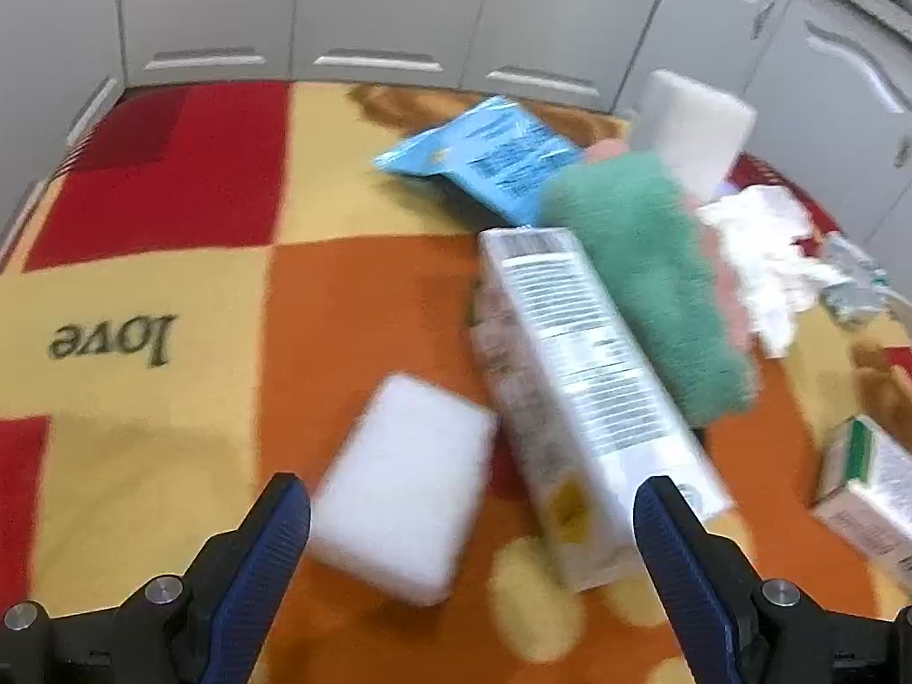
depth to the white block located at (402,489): 13.9 centimeters
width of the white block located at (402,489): 4.1 centimeters
